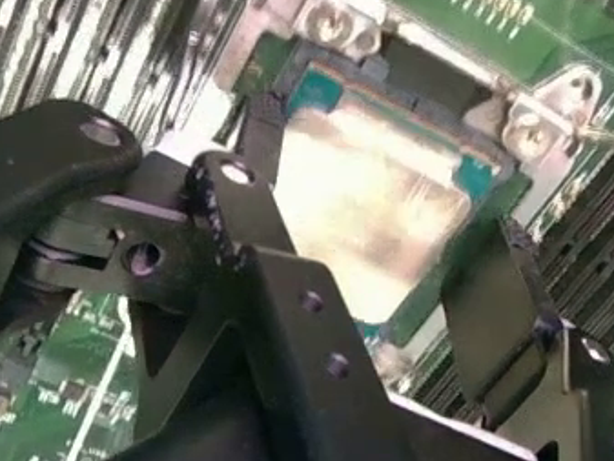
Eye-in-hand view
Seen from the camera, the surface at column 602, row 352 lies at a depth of 11.7 centimetres.
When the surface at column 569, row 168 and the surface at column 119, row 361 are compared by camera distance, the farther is the surface at column 119, row 361.
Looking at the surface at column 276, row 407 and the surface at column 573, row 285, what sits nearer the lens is the surface at column 276, row 407.
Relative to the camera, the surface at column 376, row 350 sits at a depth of 17.3 centimetres.
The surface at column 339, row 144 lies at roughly 14.3 centimetres from the camera.
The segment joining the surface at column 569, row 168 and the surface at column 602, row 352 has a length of 5.0 centimetres.
